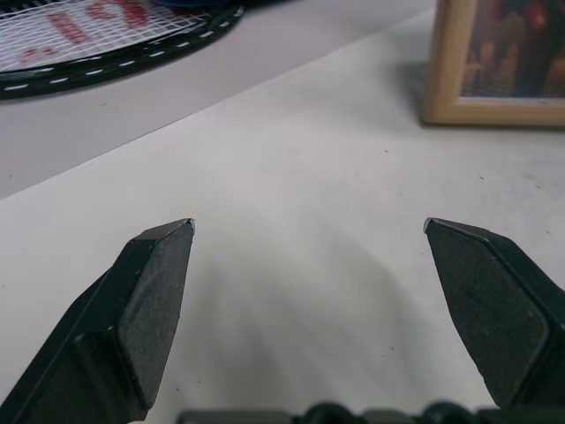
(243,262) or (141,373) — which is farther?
(243,262)

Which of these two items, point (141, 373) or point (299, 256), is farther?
point (299, 256)

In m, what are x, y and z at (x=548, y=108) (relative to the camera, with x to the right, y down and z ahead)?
(0.156, -0.061, 0.201)

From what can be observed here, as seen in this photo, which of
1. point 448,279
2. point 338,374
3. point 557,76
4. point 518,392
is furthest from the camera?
point 557,76

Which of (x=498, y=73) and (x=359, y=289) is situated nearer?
(x=359, y=289)

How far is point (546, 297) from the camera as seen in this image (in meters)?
0.063

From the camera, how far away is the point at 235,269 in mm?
146

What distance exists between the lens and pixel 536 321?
6.1cm

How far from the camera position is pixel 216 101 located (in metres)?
0.241

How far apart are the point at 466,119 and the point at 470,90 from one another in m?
0.017

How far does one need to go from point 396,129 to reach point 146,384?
0.637 feet

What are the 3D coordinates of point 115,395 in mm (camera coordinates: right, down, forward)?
(-31, 34, 63)

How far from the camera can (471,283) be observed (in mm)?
81

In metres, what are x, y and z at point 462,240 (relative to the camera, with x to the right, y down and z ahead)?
(0.044, 0.007, 0.085)

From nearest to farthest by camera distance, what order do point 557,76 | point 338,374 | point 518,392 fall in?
point 518,392 → point 338,374 → point 557,76

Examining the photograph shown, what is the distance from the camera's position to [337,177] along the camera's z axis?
0.185 metres

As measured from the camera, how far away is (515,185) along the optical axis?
177 millimetres

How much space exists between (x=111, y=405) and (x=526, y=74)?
0.249m

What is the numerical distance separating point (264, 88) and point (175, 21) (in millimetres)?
140

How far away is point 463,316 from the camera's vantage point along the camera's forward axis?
0.084 metres

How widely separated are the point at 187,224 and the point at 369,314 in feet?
0.248

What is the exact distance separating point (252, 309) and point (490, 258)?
0.284ft

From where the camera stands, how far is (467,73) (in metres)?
0.201
